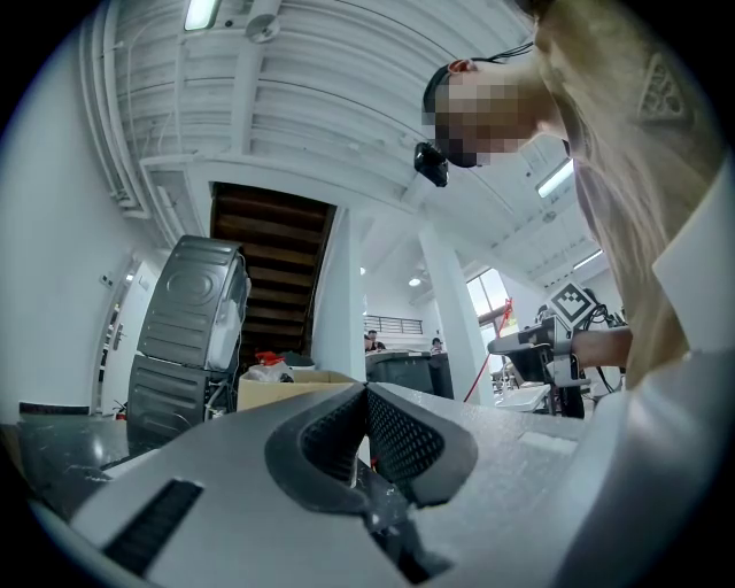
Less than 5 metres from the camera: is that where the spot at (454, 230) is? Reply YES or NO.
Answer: YES
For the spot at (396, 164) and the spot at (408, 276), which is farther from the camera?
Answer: spot at (408, 276)
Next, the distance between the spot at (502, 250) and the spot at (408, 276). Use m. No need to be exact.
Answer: 3.8
